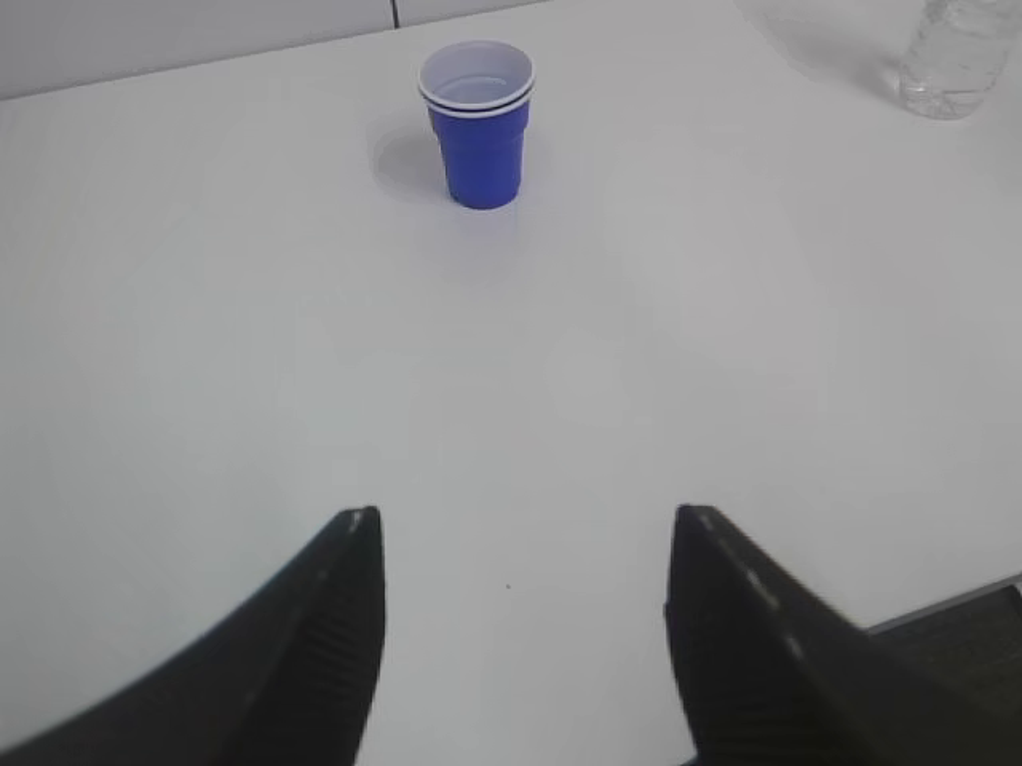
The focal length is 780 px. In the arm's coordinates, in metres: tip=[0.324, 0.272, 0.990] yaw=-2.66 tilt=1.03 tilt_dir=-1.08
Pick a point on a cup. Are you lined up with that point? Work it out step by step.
Cup: at (478, 125)
Spot straight below the gripper: below the image
Error right in the image ≈ -0.027 m
Error up in the image ≈ 0.347 m
Image right, in the arm's axes = (cos(yaw), sin(yaw)) = (cos(-2.66), sin(-2.66)) = (-0.886, -0.463)
Image up, in the arm's axes = (-sin(yaw), cos(yaw)) = (0.463, -0.886)
Move = error right * image right + error up * image up = -0.027 * (-0.886, -0.463) + 0.347 * (0.463, -0.886) = (0.185, -0.295) m
Goal = tip + move = (0.324, 0.272) + (0.185, -0.295) = (0.509, -0.023) m
Length of the move = sqrt(0.185^2 + (-0.295)^2) = 0.348 m
Lined up (within 0.02 m)? 0.348 >= 0.02, so no
